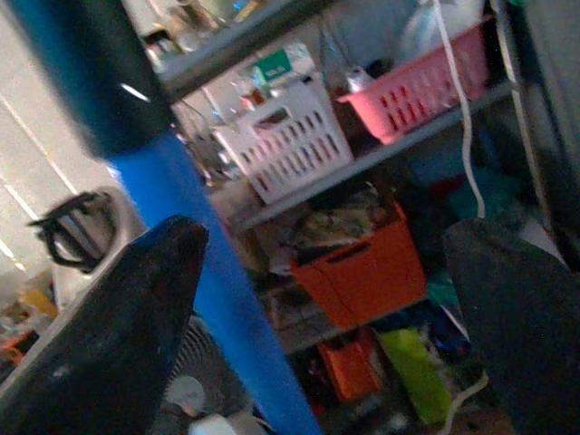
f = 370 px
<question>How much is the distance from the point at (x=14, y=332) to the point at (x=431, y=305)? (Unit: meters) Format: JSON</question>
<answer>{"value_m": 1.254}</answer>
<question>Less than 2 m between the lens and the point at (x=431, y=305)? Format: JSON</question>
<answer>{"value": true}</answer>
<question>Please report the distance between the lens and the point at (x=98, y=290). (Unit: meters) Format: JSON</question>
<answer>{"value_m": 0.063}</answer>
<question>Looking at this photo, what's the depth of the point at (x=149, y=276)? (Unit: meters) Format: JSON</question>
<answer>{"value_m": 0.067}</answer>
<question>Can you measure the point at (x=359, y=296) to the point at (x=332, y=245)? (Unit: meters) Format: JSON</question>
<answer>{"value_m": 0.139}</answer>
